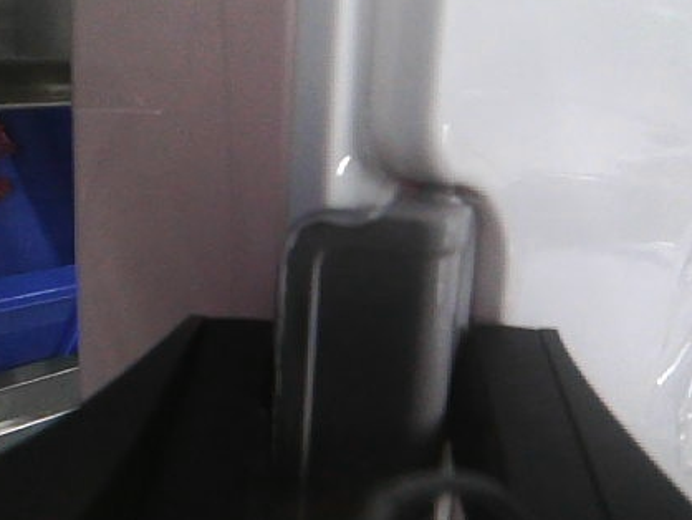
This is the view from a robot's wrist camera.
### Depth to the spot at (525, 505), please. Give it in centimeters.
Around 7.5 centimeters

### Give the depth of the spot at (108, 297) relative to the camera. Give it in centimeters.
Around 14.2 centimeters

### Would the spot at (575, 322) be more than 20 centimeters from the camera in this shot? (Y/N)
N

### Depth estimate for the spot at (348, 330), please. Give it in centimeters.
Around 9.7 centimeters

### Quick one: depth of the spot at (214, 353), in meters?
Around 0.100 meters

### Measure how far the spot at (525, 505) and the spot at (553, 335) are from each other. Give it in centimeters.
Around 3.6 centimeters

